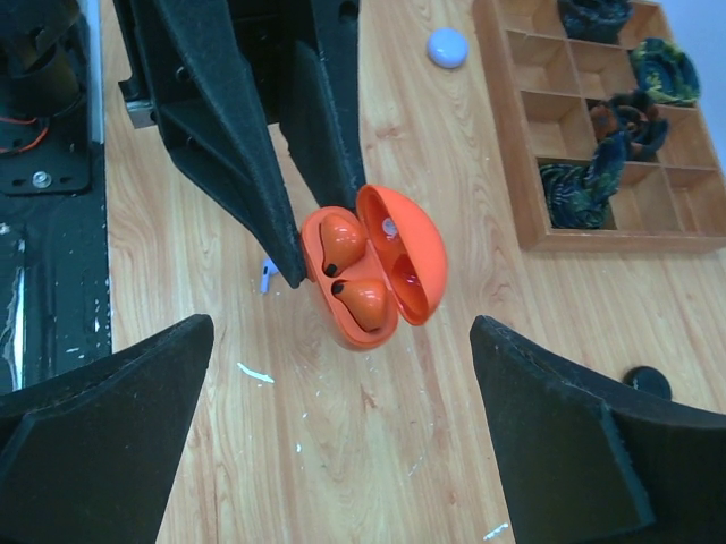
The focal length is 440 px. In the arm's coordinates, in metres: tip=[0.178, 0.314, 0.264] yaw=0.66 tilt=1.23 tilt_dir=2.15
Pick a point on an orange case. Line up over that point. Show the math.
Orange case: at (404, 255)
Spot straight below the gripper: (340, 327)
Offset right in the image ≈ 0.015 m
Offset up in the image ≈ 0.019 m
Image right, in the arm's axes = (cos(yaw), sin(yaw)) = (cos(0.66), sin(0.66)) = (0.790, 0.613)
Image up, in the arm's axes = (-sin(yaw), cos(yaw)) = (-0.613, 0.790)
Move = offset right × image right + offset up × image up = 0.015 × (0.790, 0.613) + 0.019 × (-0.613, 0.790) = (0.000, 0.024) m
Target = tip + move = (0.178, 0.314) + (0.000, 0.024) = (0.178, 0.338) m
Distance to move = √(0.000² + 0.024²) = 0.024 m
Lined up already (within 0.02 m)? 0.024 ≥ 0.02, so no
